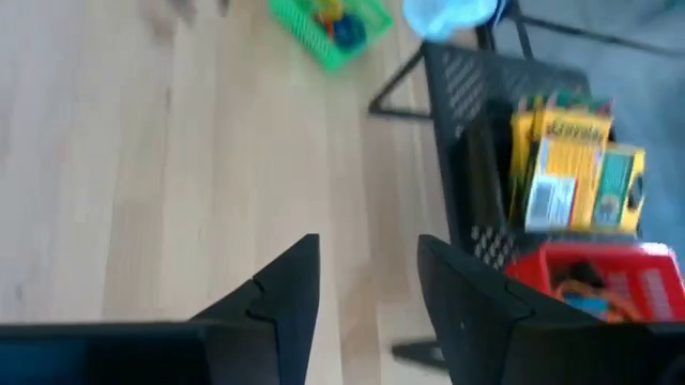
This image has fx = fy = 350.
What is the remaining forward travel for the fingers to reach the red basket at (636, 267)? Something like 164 millimeters.
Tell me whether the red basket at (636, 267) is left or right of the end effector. I'd say right.
